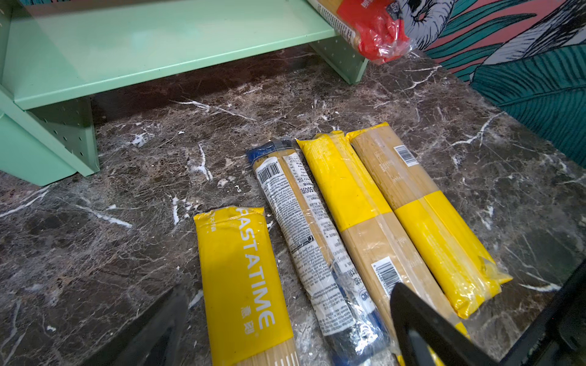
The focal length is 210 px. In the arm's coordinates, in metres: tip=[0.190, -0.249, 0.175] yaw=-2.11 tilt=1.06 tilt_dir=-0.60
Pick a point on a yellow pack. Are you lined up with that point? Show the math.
Yellow pack: at (249, 323)
Spot straight below the gripper: (271, 312)
Gap right in the picture ≈ -0.021 m
Gap up in the picture ≈ -0.008 m
Picture right, in the arm's axes = (cos(yaw), sin(yaw)) = (cos(-2.11), sin(-2.11)) = (-0.513, -0.858)
Picture up, in the arm's axes = (-sin(yaw), cos(yaw)) = (0.858, -0.513)
Move = gap right × picture right + gap up × picture up = -0.021 × (-0.513, -0.858) + (-0.008) × (0.858, -0.513) = (0.004, 0.022) m
Goal = tip + move = (0.190, -0.249) + (0.004, 0.022) = (0.194, -0.227) m
Distance to move = √(0.004² + 0.022²) = 0.022 m
Lined up (within 0.02 m)? 0.022 ≥ 0.02, so no
